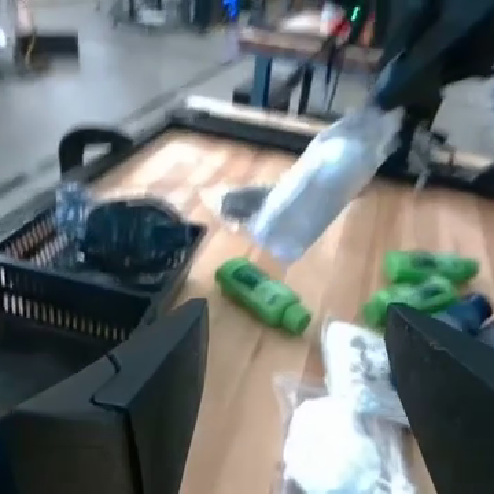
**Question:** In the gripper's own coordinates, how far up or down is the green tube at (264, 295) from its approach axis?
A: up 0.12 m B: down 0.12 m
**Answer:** B

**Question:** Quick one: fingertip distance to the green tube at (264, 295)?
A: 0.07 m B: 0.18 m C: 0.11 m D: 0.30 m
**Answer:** D

